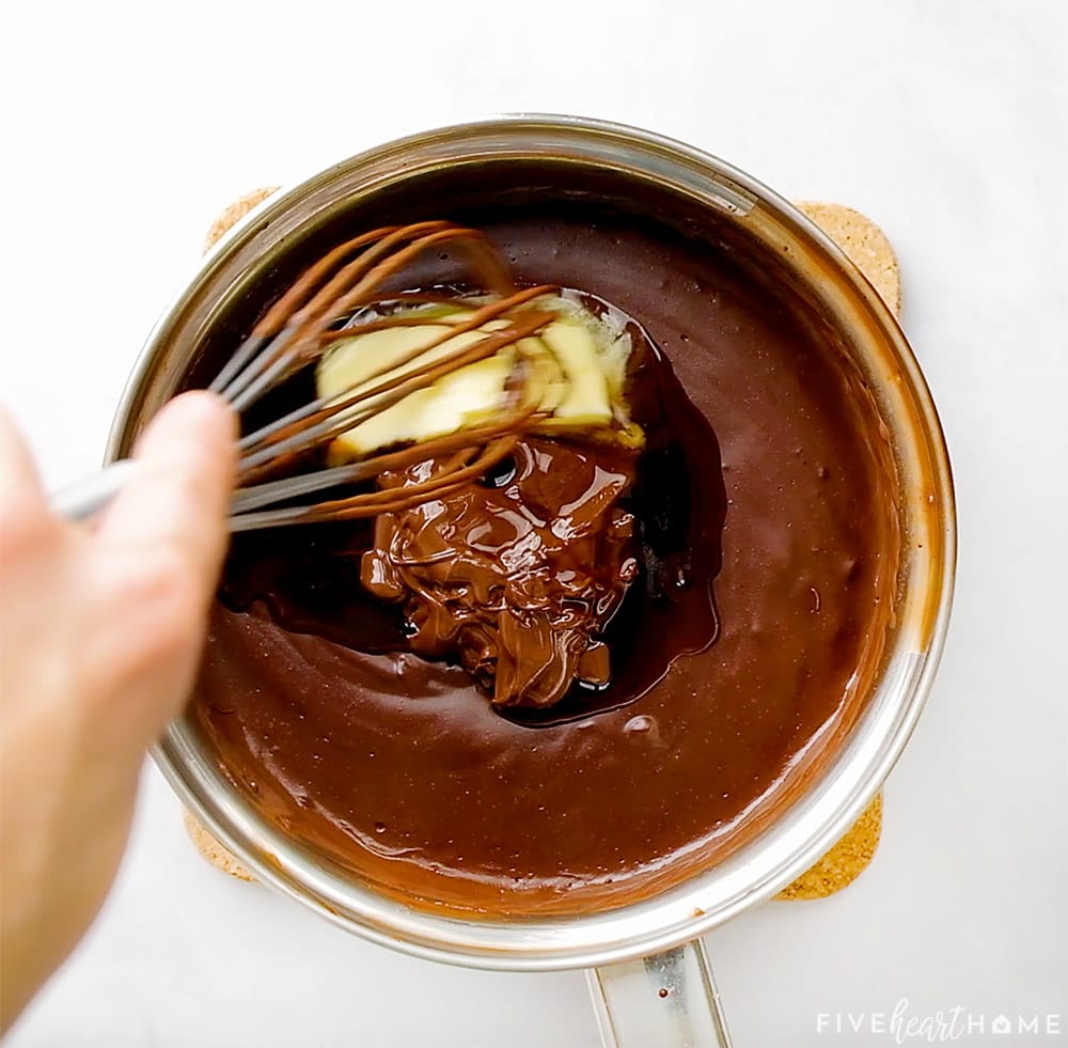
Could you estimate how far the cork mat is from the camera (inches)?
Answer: 18.0
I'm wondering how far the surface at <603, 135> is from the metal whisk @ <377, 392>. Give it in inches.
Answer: 3.2
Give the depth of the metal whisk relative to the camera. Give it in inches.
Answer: 15.3
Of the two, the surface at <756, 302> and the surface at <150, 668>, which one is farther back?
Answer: surface at <756, 302>
